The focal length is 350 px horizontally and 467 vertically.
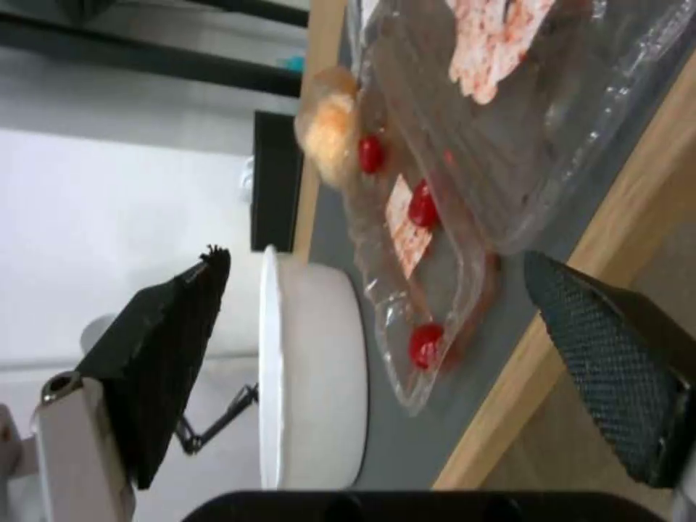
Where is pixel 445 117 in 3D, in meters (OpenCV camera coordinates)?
(0.058, -0.064, 0.213)

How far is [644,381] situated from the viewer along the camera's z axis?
7.2cm

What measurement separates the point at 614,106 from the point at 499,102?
5.4 cm

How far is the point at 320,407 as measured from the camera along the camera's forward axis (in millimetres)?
316

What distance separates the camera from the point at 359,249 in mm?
284

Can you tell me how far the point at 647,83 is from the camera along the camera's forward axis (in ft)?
0.400

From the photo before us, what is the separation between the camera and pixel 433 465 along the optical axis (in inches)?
9.93

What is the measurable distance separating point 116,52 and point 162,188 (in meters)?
0.218

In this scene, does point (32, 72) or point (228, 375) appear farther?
point (228, 375)

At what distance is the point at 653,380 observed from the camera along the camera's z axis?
2.76 inches

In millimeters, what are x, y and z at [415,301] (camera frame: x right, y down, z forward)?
(45, 22, 240)

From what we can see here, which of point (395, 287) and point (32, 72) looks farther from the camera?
point (32, 72)

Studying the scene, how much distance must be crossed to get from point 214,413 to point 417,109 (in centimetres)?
105.2

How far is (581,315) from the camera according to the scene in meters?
0.092

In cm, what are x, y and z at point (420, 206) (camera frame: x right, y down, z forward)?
(4.6, -2.5, 22.8)

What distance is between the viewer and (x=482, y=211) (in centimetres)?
18.4

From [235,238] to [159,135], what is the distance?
9.69 inches

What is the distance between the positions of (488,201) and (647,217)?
0.069m

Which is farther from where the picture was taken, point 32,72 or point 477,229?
point 32,72

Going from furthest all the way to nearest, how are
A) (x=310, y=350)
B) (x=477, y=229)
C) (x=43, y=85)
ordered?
(x=43, y=85) > (x=310, y=350) > (x=477, y=229)

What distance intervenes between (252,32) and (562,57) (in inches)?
51.52

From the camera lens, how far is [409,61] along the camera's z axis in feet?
0.819

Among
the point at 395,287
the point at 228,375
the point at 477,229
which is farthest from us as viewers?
the point at 228,375
